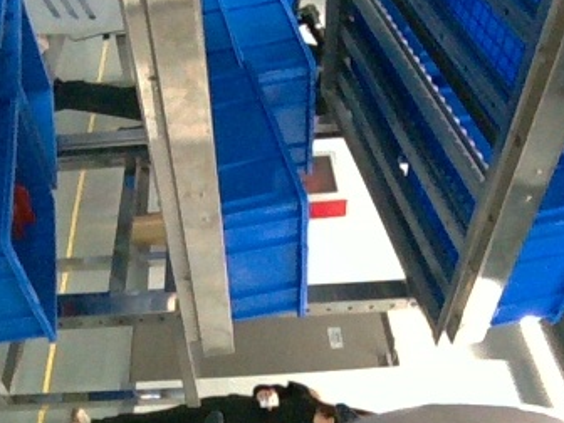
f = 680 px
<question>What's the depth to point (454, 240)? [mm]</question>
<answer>About 1399 millimeters.</answer>
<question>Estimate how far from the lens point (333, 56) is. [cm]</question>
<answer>About 205.0 centimeters.</answer>
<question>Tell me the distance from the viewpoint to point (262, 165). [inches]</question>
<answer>About 49.2 inches.</answer>
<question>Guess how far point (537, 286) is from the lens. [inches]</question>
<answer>About 55.3 inches.</answer>
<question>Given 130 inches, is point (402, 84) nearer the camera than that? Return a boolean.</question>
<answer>True</answer>
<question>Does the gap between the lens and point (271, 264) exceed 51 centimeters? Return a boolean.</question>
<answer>True</answer>
